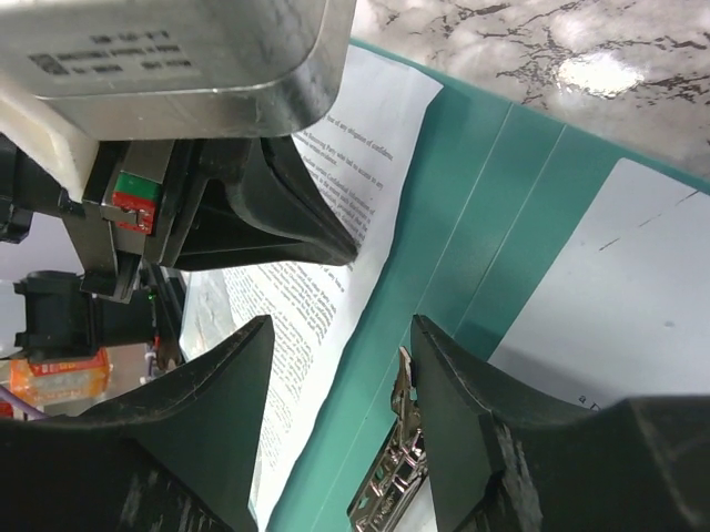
Q1. Could you work out the distance between the spot at pixel (615, 120) and the teal folder seen at (477, 200) in meters?
A1. ~0.048 meters.

Q2. Find the distance between the metal clip seen at (392, 477) and the camera. (Unit: meters)
A2. ~0.172 meters.

Q3. I'd like the distance from the camera to the files seen at (375, 200). (Unit: meters)
A3. ~0.194 meters.

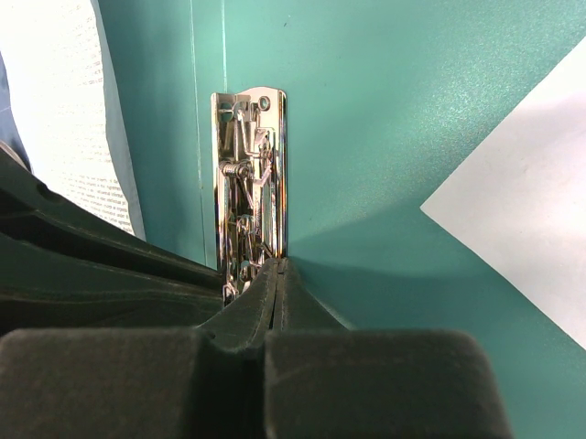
Q4. Could you work out the distance between the metal clip seen at (249, 174) and the spot at pixel (539, 122) in meters?
A4. ~0.100 meters.

Q5. Find the distance between the metal clip seen at (249, 174) and the camera. (Unit: meters)
A5. ~0.148 meters.

Q6. I'd like the distance from the camera to the spot at pixel (426, 208). (Unit: meters)
A6. ~0.110 meters.

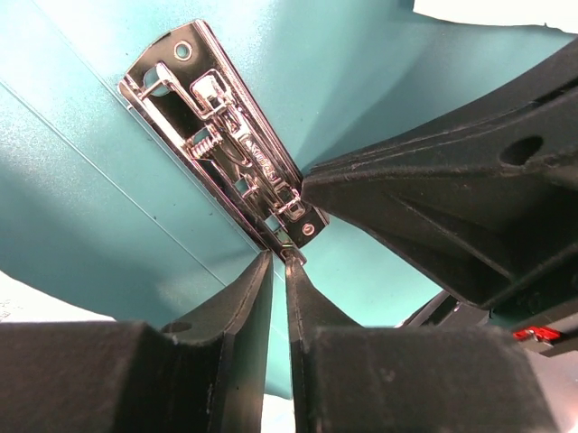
Q7. Could you work out the distance between the metal clip seen at (226, 145) and the spot at pixel (243, 275) in meters?
A7. ~0.046 meters.

Q8. Find the distance between the spot at pixel (244, 404) and the camera. (Unit: meters)
A8. ~0.086 meters.

Q9. I'd like the distance from the camera to the spot at pixel (433, 153). (Unit: meters)
A9. ~0.104 meters.

